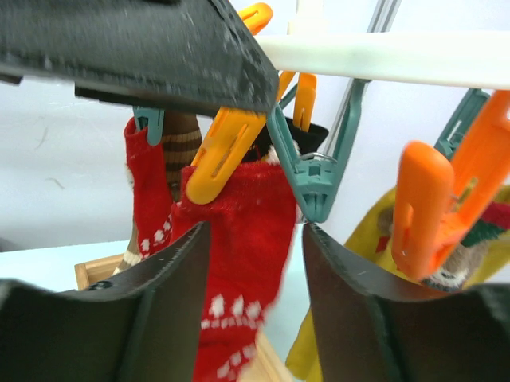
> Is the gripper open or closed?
It is open.
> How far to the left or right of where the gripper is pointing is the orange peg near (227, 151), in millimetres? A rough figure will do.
15mm left
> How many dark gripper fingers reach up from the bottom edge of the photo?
There are two dark gripper fingers at the bottom edge.
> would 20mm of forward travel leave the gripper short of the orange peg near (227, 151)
Yes
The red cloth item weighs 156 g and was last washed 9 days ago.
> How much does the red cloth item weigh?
156 g
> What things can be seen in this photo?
Orange and teal pegs, a white bar, a red cloth item with white trim, a yellow cloth item, a piece of light wood and dark gripper parts are in view.
